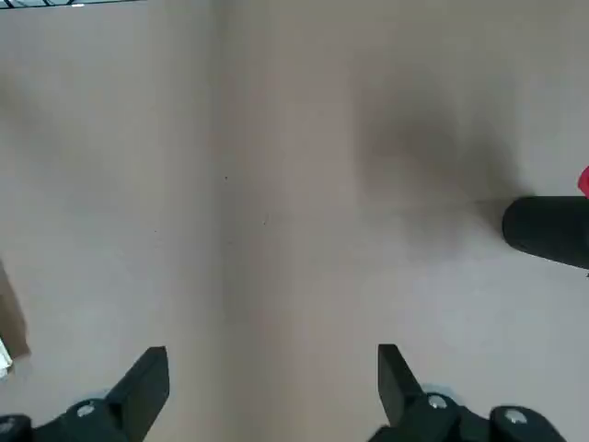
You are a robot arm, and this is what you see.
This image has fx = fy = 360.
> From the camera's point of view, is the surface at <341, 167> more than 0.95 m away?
no
